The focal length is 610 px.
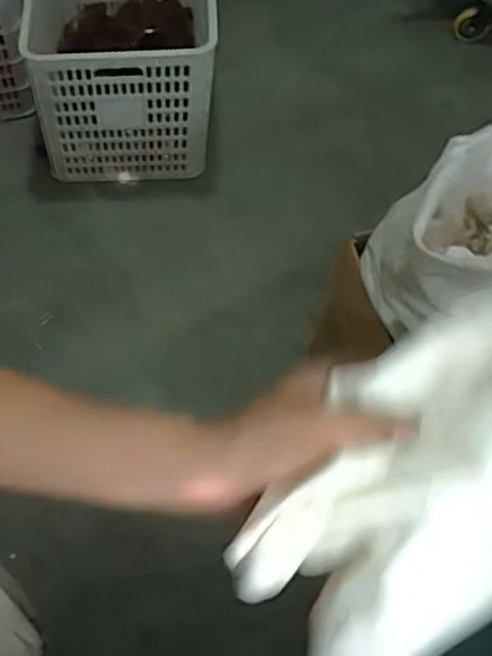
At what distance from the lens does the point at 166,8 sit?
1814 millimetres

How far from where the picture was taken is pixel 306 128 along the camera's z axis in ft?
6.93

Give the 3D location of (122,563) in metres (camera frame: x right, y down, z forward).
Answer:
(-0.244, 0.450, 1.138)

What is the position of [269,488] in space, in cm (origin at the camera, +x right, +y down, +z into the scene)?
(0.9, 8.9, 34.5)

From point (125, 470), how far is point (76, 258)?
1.39 metres

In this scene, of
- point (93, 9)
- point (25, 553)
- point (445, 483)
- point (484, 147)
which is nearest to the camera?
point (445, 483)

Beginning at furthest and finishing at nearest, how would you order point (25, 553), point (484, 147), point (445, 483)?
1. point (25, 553)
2. point (484, 147)
3. point (445, 483)

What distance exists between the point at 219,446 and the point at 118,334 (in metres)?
1.11

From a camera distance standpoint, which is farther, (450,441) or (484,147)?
(484,147)

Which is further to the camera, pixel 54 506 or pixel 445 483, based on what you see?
pixel 54 506

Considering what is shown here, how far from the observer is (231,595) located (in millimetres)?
1099

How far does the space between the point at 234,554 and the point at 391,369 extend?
13.8cm

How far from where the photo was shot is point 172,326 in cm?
142.9

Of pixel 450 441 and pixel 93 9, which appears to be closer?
pixel 450 441

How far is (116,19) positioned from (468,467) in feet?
6.10

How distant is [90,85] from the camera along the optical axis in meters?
1.33

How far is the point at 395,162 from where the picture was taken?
6.647ft

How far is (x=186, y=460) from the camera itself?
1.133 feet

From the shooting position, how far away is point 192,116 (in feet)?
4.79

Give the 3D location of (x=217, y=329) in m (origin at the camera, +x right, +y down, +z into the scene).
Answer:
(-0.081, 0.004, 1.430)

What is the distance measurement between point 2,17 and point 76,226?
1.793 ft

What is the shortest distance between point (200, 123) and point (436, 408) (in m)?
1.25

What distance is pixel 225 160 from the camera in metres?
2.17
